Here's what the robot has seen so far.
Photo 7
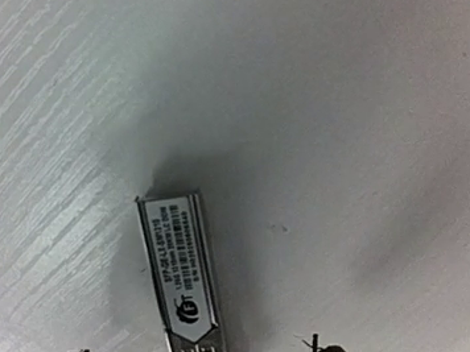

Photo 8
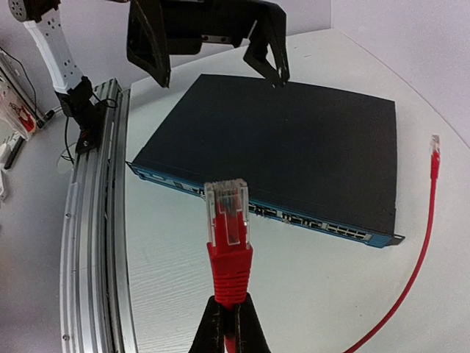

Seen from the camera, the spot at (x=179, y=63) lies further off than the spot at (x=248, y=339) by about sixty-six centimetres.
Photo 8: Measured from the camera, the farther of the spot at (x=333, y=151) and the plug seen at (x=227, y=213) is the spot at (x=333, y=151).
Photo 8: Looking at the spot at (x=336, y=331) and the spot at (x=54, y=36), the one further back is the spot at (x=54, y=36).
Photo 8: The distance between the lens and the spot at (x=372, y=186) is thirty-two centimetres.
